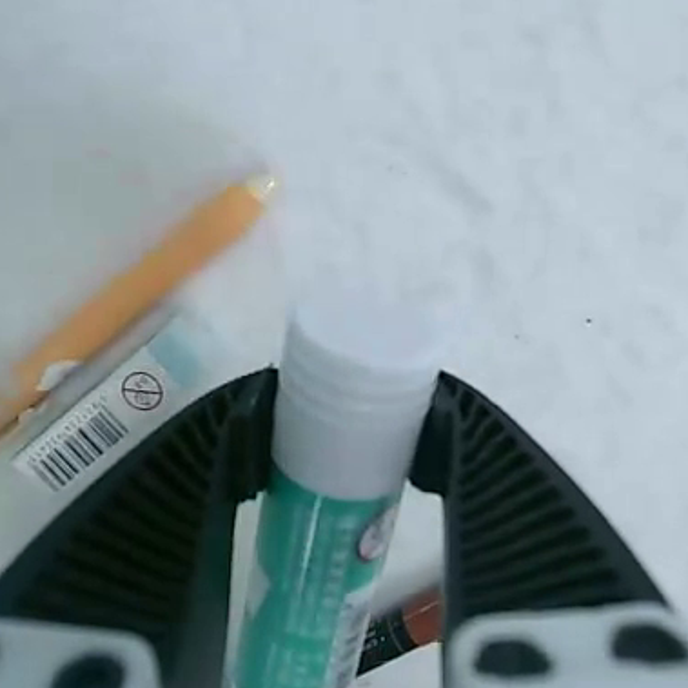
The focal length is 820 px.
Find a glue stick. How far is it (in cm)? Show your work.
Pixel: (362, 356)
Endpoints: (265, 494), (394, 515)
Apparent size = sqrt((394 - 265)**2 + (515 - 494)**2) = 131 px
Actual size ~ 2.0 cm
Distance = focal length * actual size / apparent size = 820 * 2.0 / 131 = 12.5 cm
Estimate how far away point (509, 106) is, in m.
0.184
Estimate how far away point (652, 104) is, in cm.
18.0
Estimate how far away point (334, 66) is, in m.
0.185
